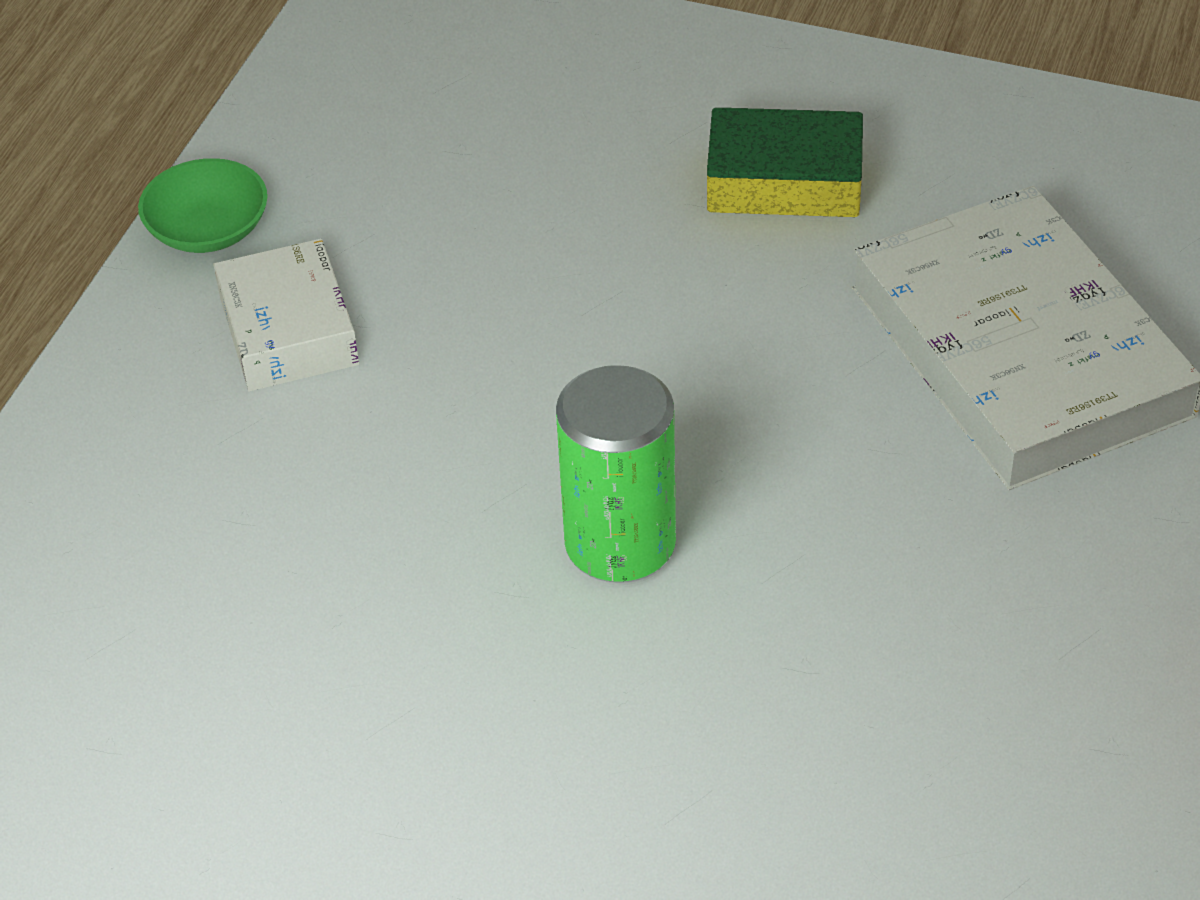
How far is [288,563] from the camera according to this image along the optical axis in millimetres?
1483

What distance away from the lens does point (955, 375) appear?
152.1 cm

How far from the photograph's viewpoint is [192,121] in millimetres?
2738

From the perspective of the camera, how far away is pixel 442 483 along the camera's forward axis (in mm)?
1521

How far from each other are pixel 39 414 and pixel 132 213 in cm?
110.3

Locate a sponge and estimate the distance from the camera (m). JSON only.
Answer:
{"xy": [785, 162], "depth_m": 1.650}

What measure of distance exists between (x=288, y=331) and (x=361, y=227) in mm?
137

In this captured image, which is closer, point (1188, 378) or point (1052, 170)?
point (1188, 378)

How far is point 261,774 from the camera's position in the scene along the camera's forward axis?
4.533 feet

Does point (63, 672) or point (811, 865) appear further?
point (63, 672)

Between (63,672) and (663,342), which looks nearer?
(63,672)

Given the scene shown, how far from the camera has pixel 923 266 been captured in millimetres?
1585

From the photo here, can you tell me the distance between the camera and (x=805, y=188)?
1.650 metres

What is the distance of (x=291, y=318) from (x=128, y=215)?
1.117 meters

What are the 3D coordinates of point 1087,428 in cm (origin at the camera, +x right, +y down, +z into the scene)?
(29.2, -1.3, 149.8)

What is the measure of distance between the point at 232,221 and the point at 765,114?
1.198 ft

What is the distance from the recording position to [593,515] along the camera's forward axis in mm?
1420

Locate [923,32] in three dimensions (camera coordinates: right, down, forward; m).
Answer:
(0.362, -0.467, 2.801)

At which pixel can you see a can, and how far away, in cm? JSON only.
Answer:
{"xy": [617, 472], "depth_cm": 138.8}
